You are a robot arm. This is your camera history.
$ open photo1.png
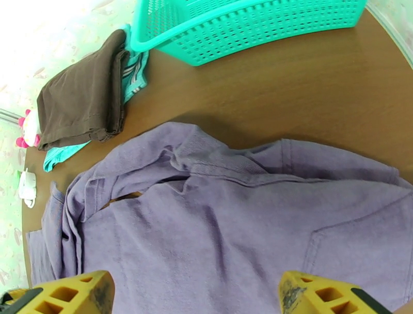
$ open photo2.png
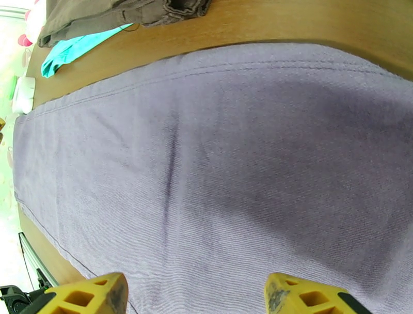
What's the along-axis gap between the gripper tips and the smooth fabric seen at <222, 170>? About 5.9 centimetres
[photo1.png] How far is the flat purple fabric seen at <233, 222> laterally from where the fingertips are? 2.9 centimetres to the right
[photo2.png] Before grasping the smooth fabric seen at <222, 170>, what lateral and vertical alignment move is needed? 1.0 centimetres to the right and 2.5 centimetres up
